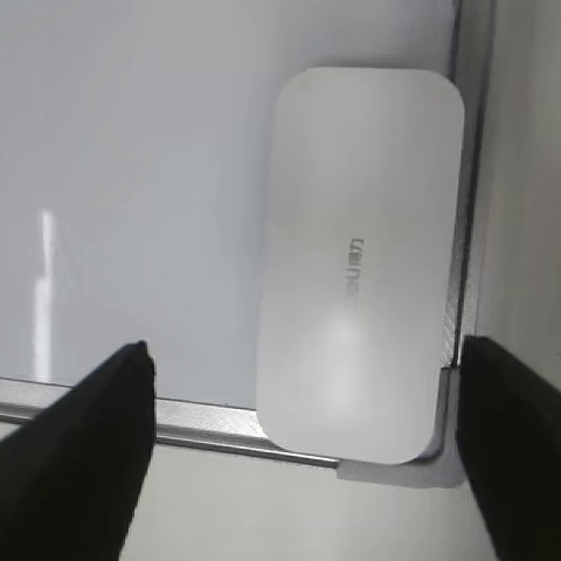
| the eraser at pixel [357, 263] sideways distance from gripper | 0.020 metres right |
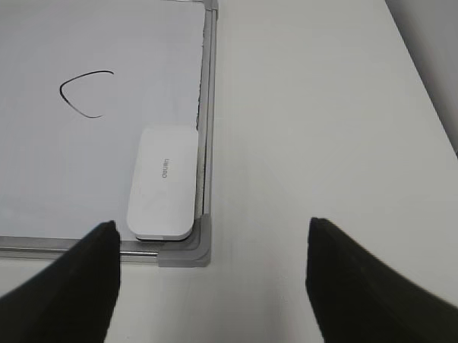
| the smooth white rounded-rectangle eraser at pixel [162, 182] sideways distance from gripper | 0.045 metres left |
